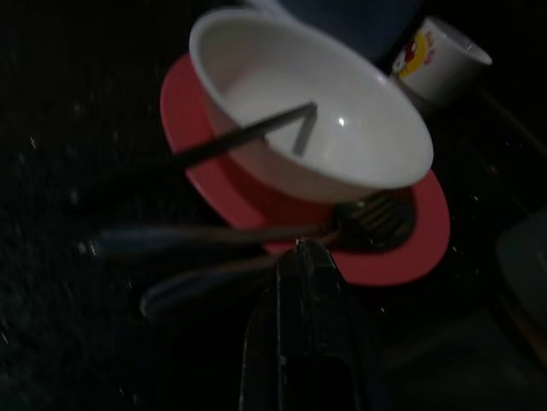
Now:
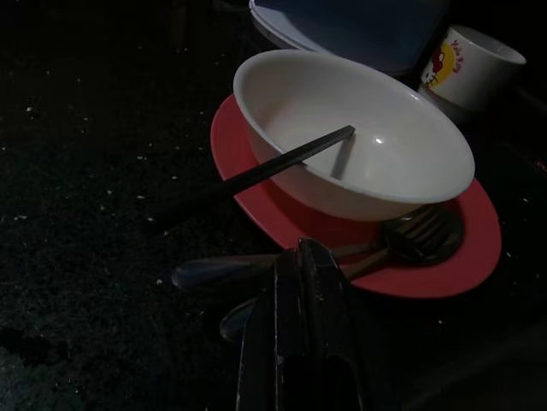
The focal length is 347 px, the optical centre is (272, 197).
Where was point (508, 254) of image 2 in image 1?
[454, 248]
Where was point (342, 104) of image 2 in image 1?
[309, 80]
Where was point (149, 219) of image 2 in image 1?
moved
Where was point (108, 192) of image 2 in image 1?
[32, 139]
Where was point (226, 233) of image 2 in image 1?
[168, 201]
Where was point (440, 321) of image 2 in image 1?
[382, 308]
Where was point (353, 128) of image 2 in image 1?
[315, 106]
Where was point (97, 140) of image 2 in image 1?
[25, 82]
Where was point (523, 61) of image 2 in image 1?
[489, 62]
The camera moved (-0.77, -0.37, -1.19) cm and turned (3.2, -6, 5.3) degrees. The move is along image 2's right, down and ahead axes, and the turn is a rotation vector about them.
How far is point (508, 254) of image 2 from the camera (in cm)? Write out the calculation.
Same point in image 1: (454, 248)
Lens distortion: small
Without the rotation = (454, 248) rotated by (-3.2, 6, -5.3) degrees = (510, 252)
Disparity in x = 510 - 508 = 2 px, too small to triangulate
Depth by eye: about 24.6 cm
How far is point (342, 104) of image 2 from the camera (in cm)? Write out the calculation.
Same point in image 1: (309, 80)
Lens distortion: small
Without the rotation = (309, 80) rotated by (-3.2, 6, -5.3) degrees = (335, 95)
Disparity in y = 95 - 104 = -9 px, too small to triangulate
Depth by eye: about 26.8 cm
